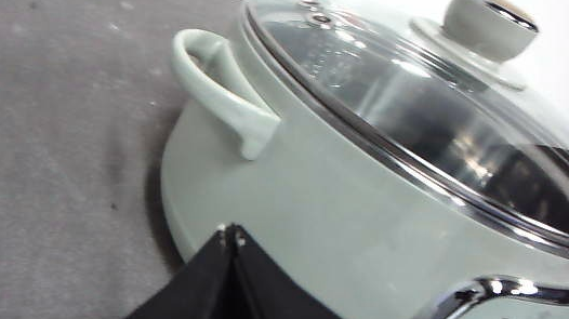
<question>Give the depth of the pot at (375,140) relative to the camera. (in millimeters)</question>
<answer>186</answer>
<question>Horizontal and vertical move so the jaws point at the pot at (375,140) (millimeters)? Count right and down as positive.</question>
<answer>(55, -8)</answer>
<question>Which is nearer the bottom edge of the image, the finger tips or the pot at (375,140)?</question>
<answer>the finger tips</answer>
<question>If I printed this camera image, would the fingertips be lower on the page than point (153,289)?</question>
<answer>no</answer>
